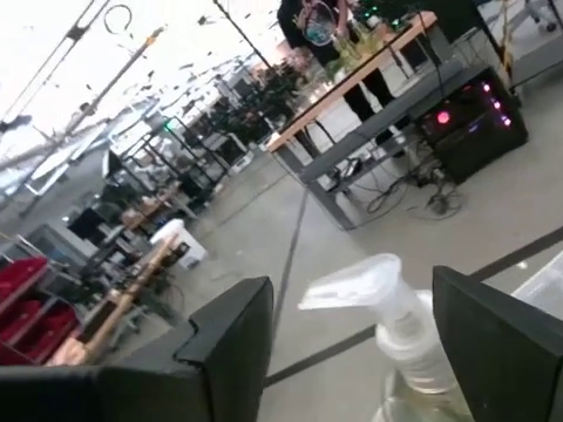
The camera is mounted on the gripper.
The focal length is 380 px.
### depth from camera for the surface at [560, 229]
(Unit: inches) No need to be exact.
Somewhere near 56 in.

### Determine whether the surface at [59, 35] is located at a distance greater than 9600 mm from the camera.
no

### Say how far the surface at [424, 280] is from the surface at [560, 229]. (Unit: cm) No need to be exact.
Roughly 61 cm in a straight line.

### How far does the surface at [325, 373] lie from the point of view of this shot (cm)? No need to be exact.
Close to 179 cm.

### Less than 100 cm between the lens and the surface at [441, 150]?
no

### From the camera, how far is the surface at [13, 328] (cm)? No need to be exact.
407 cm from the camera.

